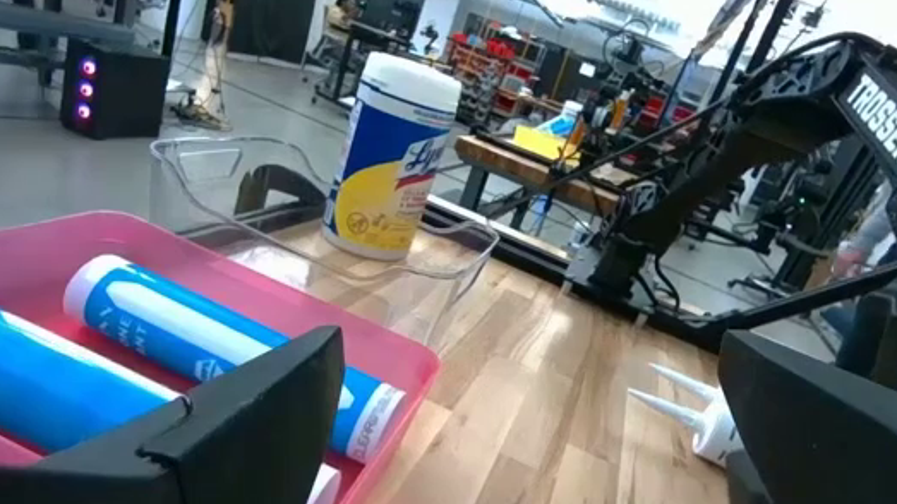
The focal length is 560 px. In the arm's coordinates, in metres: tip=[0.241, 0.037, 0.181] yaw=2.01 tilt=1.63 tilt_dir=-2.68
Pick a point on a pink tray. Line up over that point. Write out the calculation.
Pink tray: pixel (12, 266)
Where the gripper would land: below the picture
Gap right in the picture ≈ -0.260 m
Gap up in the picture ≈ 0.205 m
Picture right, in the arm's axes = (cos(yaw), sin(yaw)) = (cos(2.01), sin(2.01)) = (-0.425, 0.905)
Picture up, in the arm's axes = (-sin(yaw), cos(yaw)) = (-0.905, -0.425)
Move = gap right · picture right + gap up · picture up = -0.260 · (-0.425, 0.905) + 0.205 · (-0.905, -0.425) = (-0.075, -0.322) m
New position = tip + move = (0.241, 0.037) + (-0.075, -0.322) = (0.166, -0.285) m
Length of the move = √((-0.075)² + (-0.322)²) = 0.331 m
Already lined up (within 0.02 m)? 0.331 ≥ 0.02, so no
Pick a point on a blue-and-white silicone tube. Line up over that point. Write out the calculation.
Blue-and-white silicone tube: pixel (179, 328)
Where the gripper would land: below the picture
Gap right in the picture ≈ -0.161 m
Gap up in the picture ≈ 0.205 m
Picture right, in the arm's axes = (cos(yaw), sin(yaw)) = (cos(2.01), sin(2.01)) = (-0.425, 0.905)
Picture up, in the arm's axes = (-sin(yaw), cos(yaw)) = (-0.905, -0.425)
Move = gap right · picture right + gap up · picture up = -0.161 · (-0.425, 0.905) + 0.205 · (-0.905, -0.425) = (-0.117, -0.233) m
New position = tip + move = (0.241, 0.037) + (-0.117, -0.233) = (0.124, -0.196) m
Length of the move = √((-0.117)² + (-0.233)²) = 0.261 m
Already lined up (within 0.02 m)? 0.261 ≥ 0.02, so no
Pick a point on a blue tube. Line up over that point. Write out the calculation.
Blue tube: pixel (31, 383)
Where the gripper would land: below the picture
Gap right in the picture ≈ -0.184 m
Gap up in the picture ≈ 0.124 m
Picture right, in the arm's axes = (cos(yaw), sin(yaw)) = (cos(2.01), sin(2.01)) = (-0.425, 0.905)
Picture up, in the arm's axes = (-sin(yaw), cos(yaw)) = (-0.905, -0.425)
Move = gap right · picture right + gap up · picture up = -0.184 · (-0.425, 0.905) + 0.124 · (-0.905, -0.425) = (-0.034, -0.219) m
New position = tip + move = (0.241, 0.037) + (-0.034, -0.219) = (0.207, -0.182) m
Length of the move = √((-0.034)² + (-0.219)²) = 0.222 m
Already lined up (within 0.02 m)? 0.222 ≥ 0.02, so no
